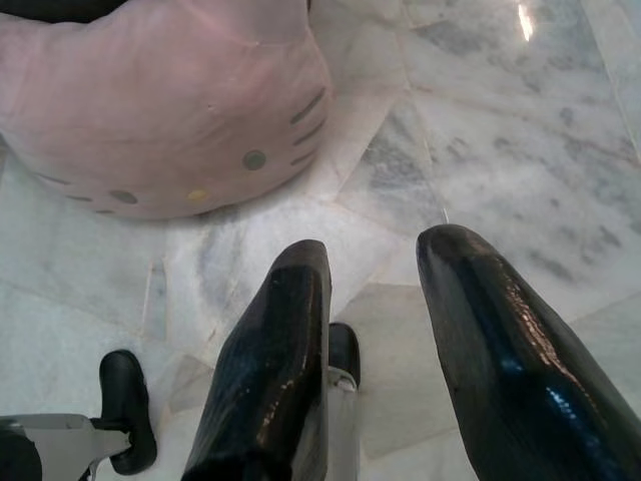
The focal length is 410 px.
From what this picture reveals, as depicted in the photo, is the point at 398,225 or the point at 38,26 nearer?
the point at 38,26

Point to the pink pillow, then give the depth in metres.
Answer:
[160, 111], 0.446 metres

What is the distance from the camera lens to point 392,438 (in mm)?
609

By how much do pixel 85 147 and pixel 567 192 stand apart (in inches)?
26.75

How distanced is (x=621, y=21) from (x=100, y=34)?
765 millimetres

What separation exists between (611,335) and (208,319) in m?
0.619

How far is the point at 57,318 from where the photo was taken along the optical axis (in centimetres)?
69.3

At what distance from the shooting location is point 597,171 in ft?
2.077

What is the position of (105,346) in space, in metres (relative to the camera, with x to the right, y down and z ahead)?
(-0.357, 0.185, 0.676)

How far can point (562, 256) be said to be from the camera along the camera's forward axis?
2.048ft

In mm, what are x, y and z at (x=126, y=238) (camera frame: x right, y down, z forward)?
(-332, 6, 696)

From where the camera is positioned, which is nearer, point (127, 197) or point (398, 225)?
point (127, 197)

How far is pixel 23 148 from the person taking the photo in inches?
18.85

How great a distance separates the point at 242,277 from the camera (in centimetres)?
66.8

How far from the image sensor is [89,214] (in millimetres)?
710

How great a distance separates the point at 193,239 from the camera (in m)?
0.683

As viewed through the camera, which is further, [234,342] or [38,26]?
[38,26]

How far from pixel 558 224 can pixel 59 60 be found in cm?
69.2
